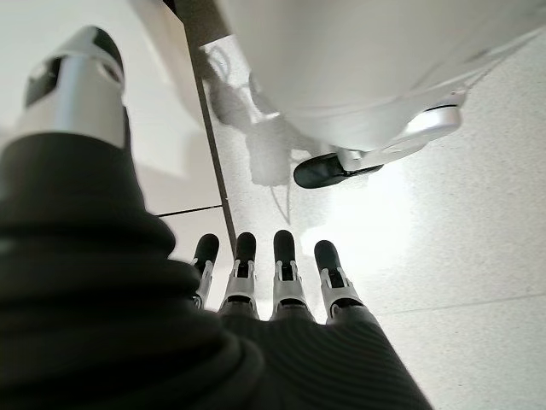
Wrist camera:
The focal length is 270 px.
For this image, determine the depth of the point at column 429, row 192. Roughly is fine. 52 cm
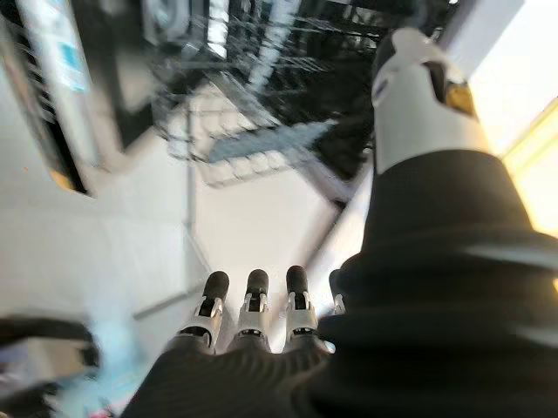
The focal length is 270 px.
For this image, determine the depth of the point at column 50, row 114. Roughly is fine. 30 cm
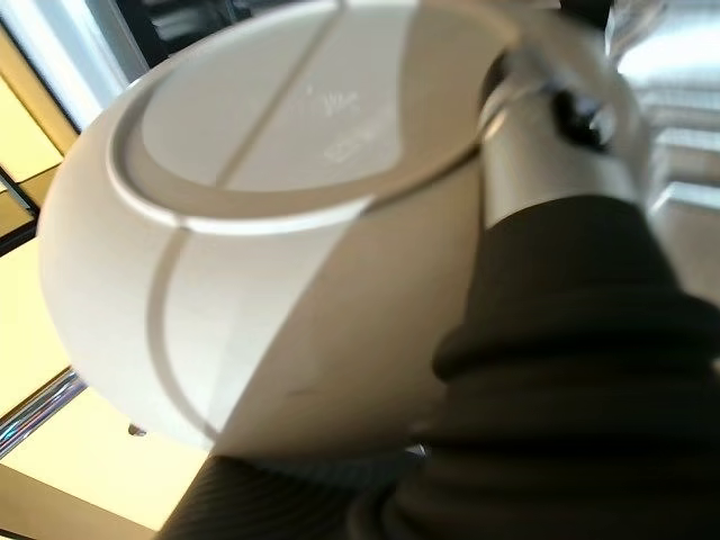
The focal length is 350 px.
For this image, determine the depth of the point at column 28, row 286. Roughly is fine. 30 cm
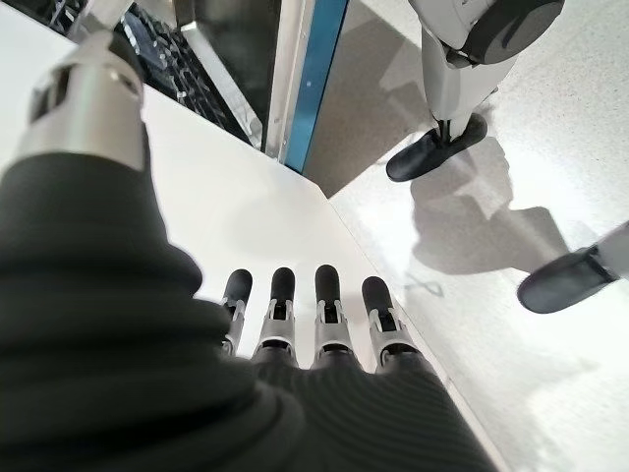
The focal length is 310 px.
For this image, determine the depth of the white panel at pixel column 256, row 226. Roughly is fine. 30 cm
